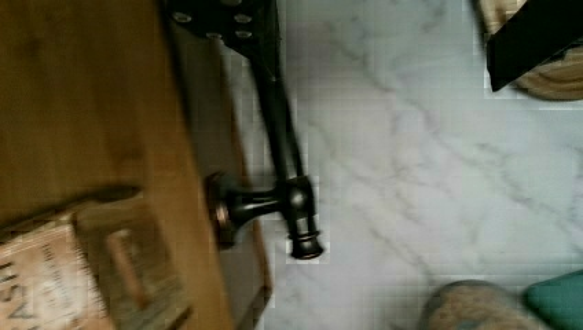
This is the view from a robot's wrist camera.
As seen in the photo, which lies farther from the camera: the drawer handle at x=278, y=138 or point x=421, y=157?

point x=421, y=157

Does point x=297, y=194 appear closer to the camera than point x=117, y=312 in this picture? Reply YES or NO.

NO

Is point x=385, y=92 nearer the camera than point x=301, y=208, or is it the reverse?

point x=301, y=208

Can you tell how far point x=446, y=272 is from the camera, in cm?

36

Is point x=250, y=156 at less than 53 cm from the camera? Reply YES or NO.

YES

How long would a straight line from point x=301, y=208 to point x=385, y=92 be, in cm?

13

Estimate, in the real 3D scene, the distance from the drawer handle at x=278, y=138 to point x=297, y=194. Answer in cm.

4

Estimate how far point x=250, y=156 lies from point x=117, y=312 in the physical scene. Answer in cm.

20

